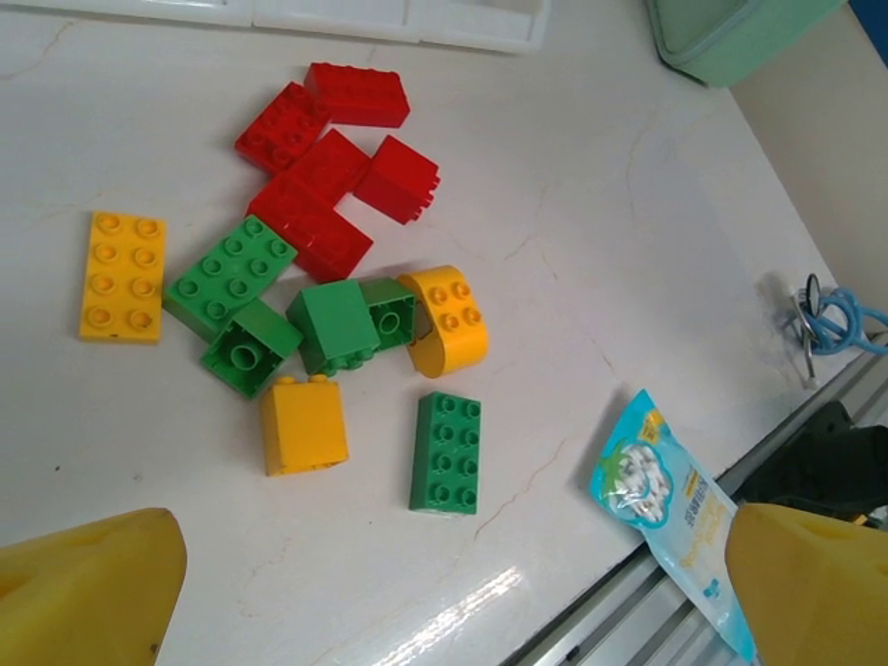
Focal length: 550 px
1. Starting from the centre of the picture, which direction leads toward the yellow-orange block at pixel (303, 426), right or left? Return JSON.
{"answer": "left"}
2. In a nearest-first ordering of the yellow-orange block at pixel (303, 426) and the blue-white snack packet at pixel (666, 507) by distance from the camera, would placing the blue-white snack packet at pixel (666, 507) second be correct or wrong? Return JSON.
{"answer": "correct"}
3. Splitting the picture with one vertical line so the yellow-orange block at pixel (303, 426) and the flat green brick at pixel (444, 450) land on different sides, which side gets the yellow-orange block at pixel (303, 426): right or left? Return JSON.
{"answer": "left"}
4. Gripper shoves the blue-white snack packet at pixel (666, 507) sideways, camera view: which way does it go, right or left? Return JSON.
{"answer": "right"}
5. To slide the blue-white snack packet at pixel (666, 507) away from the flat green brick at pixel (444, 450), which way do I push it, left or right, from the camera's view? Return JSON.
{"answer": "right"}
6. Suppose the wrist-camera picture is spun 180 degrees. Of the flat green brick at pixel (444, 450) or the red bricks, which ends up closer to the image's top? Return JSON.
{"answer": "the flat green brick"}
